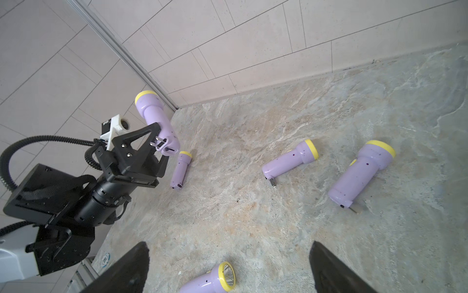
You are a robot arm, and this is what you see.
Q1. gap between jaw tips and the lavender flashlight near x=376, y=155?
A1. My estimate: 0.322 metres.

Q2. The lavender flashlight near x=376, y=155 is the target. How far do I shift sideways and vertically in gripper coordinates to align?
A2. Move the gripper 0.256 metres to the right and 0.037 metres down.

